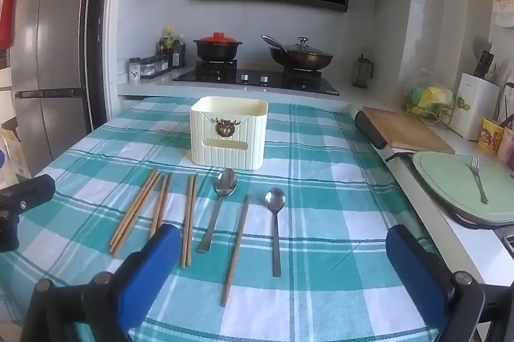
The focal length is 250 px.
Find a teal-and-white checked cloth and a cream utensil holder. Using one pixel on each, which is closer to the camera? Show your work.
Teal-and-white checked cloth: at (337, 326), depth ≈ 23.5 cm
Cream utensil holder: at (226, 128), depth ≈ 49.2 cm
Compare the depths: 23.5 < 49.2
Answer: teal-and-white checked cloth
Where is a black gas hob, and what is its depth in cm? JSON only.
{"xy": [208, 71], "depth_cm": 115.1}
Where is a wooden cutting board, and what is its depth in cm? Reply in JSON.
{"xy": [404, 131], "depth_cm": 66.2}
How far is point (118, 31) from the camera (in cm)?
82.6
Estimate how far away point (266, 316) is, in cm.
24.3
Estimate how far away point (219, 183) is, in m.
0.458
